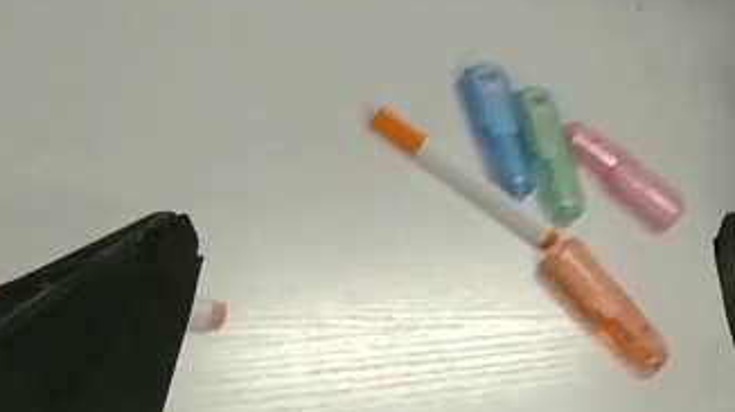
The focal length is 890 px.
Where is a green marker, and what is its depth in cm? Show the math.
Location: (544, 136)
Endpoints: (533, 88), (568, 223)
Span in pixels = √((568 - 533)² + (223 - 88)²) = 139 px
Physical span ≈ 8.4 cm
Distance = focal length × physical span / span in pixels = 890 × 8.4 / 139 = 53.8 cm
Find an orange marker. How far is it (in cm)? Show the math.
Location: (576, 271)
Endpoints: (400, 115), (666, 359)
Span in pixels = √((666 - 400)² + (359 - 115)²) = 361 px
Physical span ≈ 19.8 cm
Distance = focal length × physical span / span in pixels = 890 × 19.8 / 361 = 48.8 cm
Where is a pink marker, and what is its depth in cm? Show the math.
Location: (630, 181)
Endpoints: (568, 125), (674, 219)
Span in pixels = √((674 - 568)² + (219 - 125)²) = 142 px
Physical span ≈ 8.5 cm
Distance = focal length × physical span / span in pixels = 890 × 8.5 / 142 = 53.3 cm
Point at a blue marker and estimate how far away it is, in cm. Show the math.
Location: (485, 86)
Endpoints: (478, 66), (515, 196)
Span in pixels = √((515 - 478)² + (196 - 66)²) = 135 px
Physical span ≈ 8.2 cm
Distance = focal length × physical span / span in pixels = 890 × 8.2 / 135 = 54.1 cm
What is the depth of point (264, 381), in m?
0.40
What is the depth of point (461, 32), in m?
0.55
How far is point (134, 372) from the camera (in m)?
0.13
